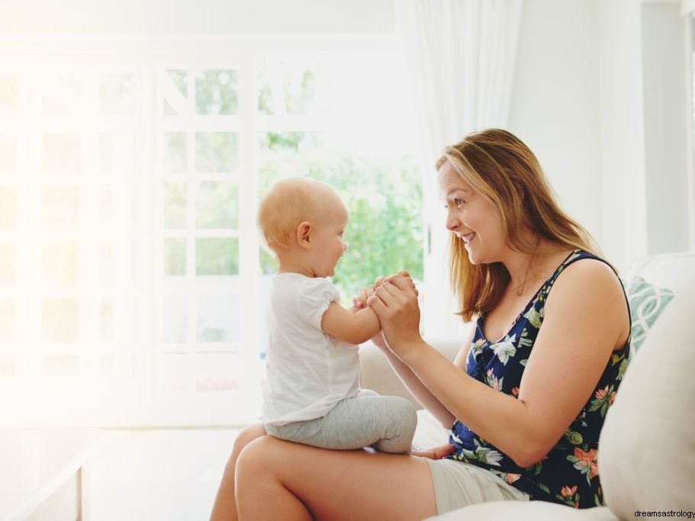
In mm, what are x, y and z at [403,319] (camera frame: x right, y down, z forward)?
(112, 119, 1265)

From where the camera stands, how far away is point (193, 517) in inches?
95.4

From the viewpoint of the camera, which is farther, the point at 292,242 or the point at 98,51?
the point at 98,51

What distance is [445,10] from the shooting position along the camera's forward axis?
368 centimetres

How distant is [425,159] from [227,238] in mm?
1382

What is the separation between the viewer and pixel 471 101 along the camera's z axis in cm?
367

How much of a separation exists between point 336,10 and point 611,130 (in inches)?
68.7

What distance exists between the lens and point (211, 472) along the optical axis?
300 centimetres

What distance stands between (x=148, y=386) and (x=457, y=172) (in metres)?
3.06

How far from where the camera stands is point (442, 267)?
371 centimetres

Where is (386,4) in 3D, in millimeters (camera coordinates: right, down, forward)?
(231, -1513, 3736)

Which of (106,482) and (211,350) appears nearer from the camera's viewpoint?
(106,482)

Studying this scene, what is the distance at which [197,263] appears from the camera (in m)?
4.02

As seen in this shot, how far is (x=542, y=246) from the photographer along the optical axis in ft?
4.46

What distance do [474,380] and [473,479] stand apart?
183 millimetres

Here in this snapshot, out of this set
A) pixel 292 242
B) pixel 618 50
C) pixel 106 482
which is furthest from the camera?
pixel 618 50

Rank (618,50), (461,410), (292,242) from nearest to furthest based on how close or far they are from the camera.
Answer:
(461,410)
(292,242)
(618,50)

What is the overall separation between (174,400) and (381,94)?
517cm

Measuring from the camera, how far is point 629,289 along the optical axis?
5.52ft

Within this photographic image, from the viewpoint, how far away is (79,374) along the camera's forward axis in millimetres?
3943

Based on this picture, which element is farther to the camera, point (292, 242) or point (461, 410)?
point (292, 242)

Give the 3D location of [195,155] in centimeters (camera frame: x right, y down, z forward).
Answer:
(-95, -66, 398)

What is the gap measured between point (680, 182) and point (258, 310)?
97.2 inches
